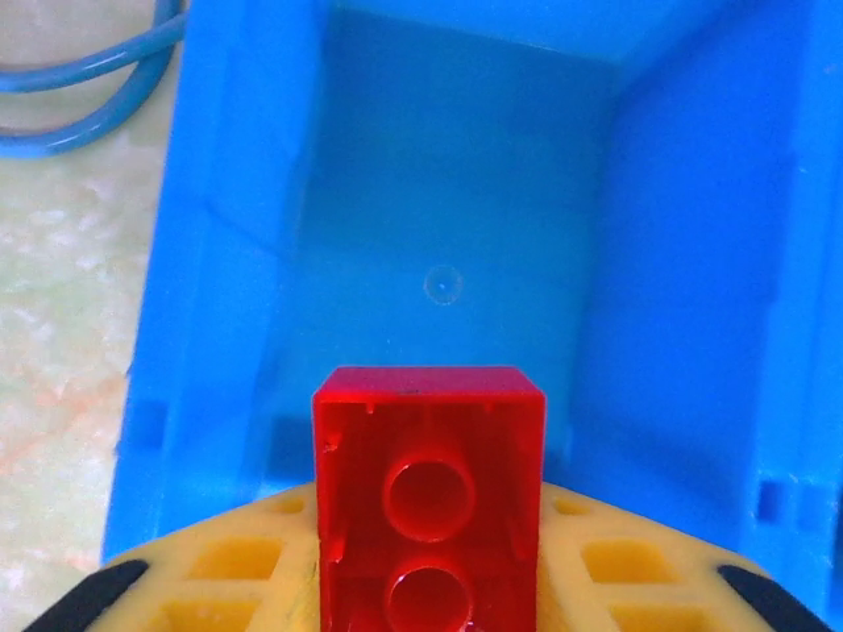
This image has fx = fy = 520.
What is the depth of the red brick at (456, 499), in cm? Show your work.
Physical size ≈ 2.9 cm
Edges: (318, 499), (539, 499)
Size in the image = 539 − 318 = 221 px
Depth = focal length × physical size ÷ size in the image = 520 × 2.9 ÷ 221 = 6.8 cm
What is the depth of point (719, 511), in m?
0.125
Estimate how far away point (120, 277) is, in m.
0.213
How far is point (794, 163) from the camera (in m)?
0.119
